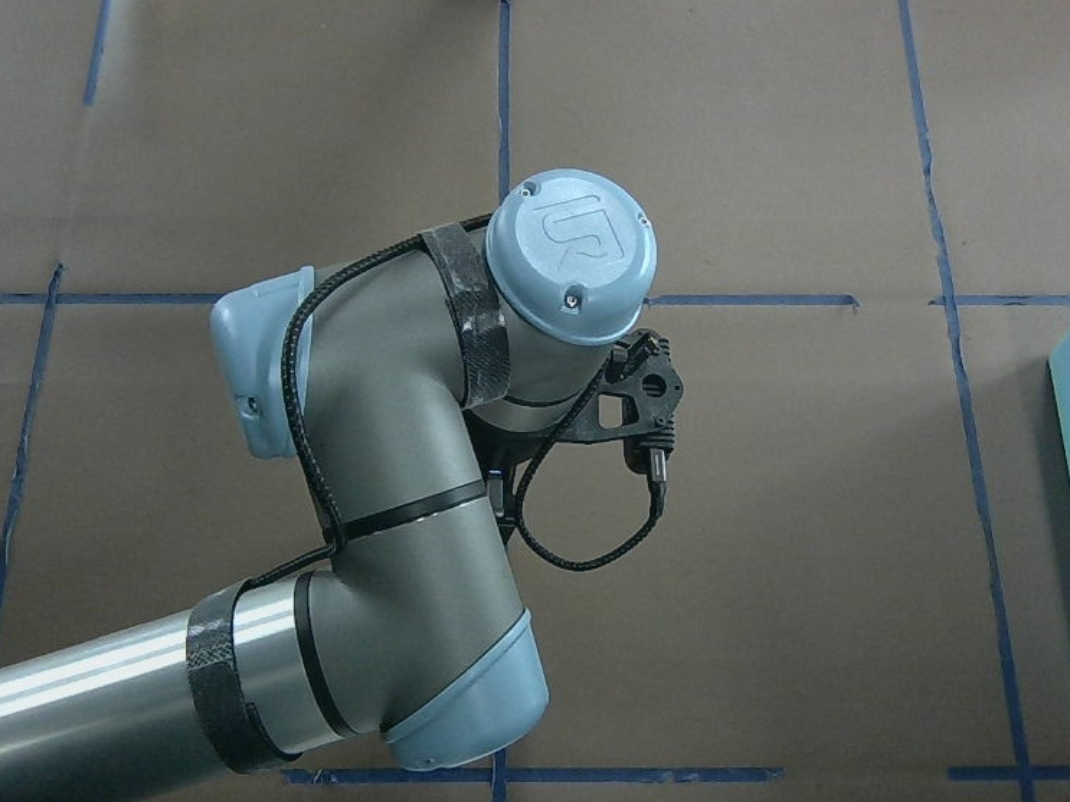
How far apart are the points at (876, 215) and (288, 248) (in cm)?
54.2
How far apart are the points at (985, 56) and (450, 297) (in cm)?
80.5
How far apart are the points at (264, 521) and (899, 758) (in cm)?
52.9
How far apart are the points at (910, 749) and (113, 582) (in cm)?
63.5
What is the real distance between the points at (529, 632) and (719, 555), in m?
0.418
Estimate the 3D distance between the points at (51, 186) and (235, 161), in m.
0.170
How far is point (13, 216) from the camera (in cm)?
93.0
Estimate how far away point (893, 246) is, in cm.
92.4
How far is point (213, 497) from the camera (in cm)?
82.9
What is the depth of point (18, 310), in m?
0.892
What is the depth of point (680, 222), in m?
0.929
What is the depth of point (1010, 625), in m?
0.797
